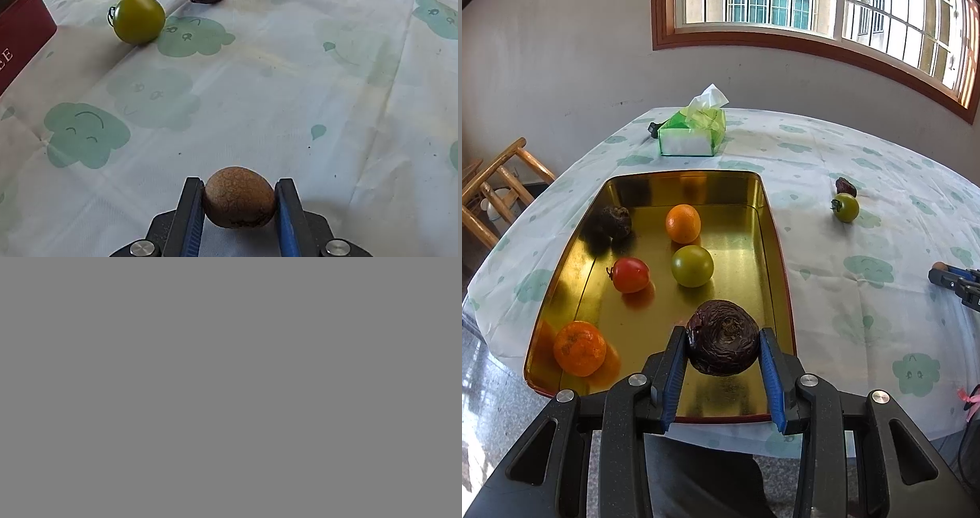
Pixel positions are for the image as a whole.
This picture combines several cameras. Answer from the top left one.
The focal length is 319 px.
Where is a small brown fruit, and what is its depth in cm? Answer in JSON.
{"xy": [239, 197], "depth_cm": 10.7}
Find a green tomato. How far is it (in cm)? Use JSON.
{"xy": [138, 17], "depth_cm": 19.7}
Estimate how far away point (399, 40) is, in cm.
17.8
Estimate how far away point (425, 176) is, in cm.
12.0
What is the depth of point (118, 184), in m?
0.143
